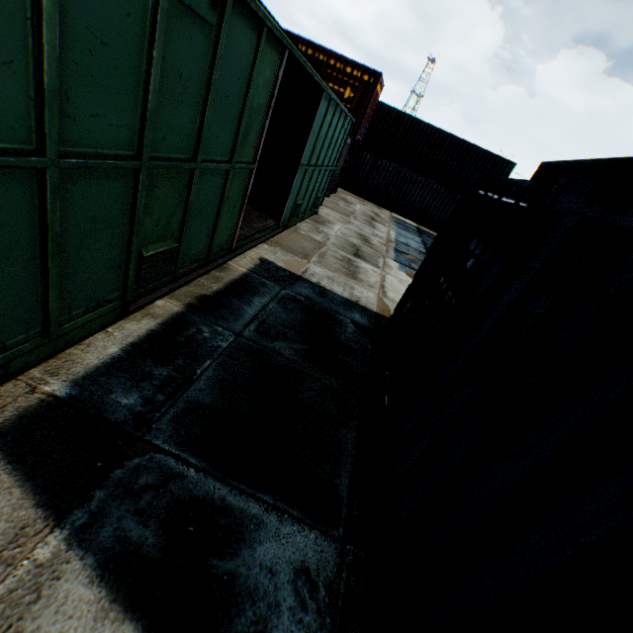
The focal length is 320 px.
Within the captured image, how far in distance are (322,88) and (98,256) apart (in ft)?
19.4

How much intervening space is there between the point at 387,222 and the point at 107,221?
1730cm

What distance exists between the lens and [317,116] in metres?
7.11

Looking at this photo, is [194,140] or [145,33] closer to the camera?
[145,33]

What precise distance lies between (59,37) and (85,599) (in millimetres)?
3253

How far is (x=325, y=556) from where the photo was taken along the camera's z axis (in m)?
2.47

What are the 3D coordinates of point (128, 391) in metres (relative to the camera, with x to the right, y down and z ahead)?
(-1.79, 0.71, 3.00)

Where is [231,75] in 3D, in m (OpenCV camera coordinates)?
(-0.94, -2.68, 3.53)

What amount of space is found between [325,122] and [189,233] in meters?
5.65

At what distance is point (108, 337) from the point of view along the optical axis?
344 centimetres

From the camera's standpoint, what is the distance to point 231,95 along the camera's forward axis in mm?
3695

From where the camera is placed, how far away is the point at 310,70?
17.5 feet

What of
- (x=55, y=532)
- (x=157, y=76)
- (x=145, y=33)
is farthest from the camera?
(x=157, y=76)

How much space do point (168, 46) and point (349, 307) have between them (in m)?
4.81

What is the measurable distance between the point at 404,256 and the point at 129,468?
11672 millimetres

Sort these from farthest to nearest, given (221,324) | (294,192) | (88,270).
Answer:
(294,192) > (221,324) > (88,270)

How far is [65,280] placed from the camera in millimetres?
2662

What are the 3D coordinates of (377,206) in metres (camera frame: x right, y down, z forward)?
(4.41, -7.99, 22.92)

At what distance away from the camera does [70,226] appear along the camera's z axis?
97.6 inches

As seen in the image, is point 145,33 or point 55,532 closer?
point 55,532

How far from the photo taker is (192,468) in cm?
264

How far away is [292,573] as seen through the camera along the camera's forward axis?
2.30m

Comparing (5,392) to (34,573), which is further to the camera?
(5,392)
